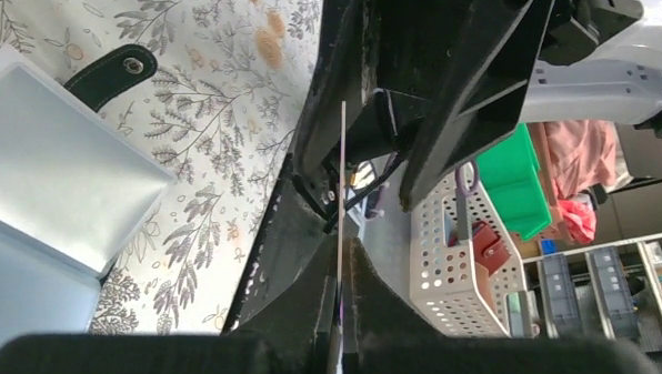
Query: Checking: how far is the point at (590, 88) from my camera right now?
Result: Around 40.0 centimeters.
Query: 6 centimeters — is the point at (144, 347) closer than that to the camera? (yes/no)
Result: Yes.
Query: Measure the straight-line distance from the point at (590, 88) to the point at (573, 26).
Result: Around 15.1 centimeters.
Query: Compute the depth of the point at (569, 279) in camera coordinates.
Result: Around 433.4 centimeters.
